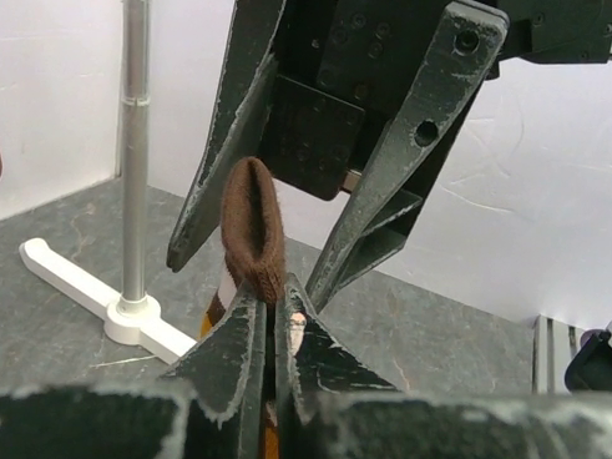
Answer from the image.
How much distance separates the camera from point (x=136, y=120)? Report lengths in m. 0.456 meters
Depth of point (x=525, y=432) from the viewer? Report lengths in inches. 1.3 inches
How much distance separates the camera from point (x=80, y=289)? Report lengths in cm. 59.4 centimeters
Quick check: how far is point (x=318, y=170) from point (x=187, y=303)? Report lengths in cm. 45.0 centimeters
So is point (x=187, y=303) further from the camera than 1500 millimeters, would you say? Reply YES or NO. NO
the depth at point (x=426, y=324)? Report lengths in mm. 716 millimeters
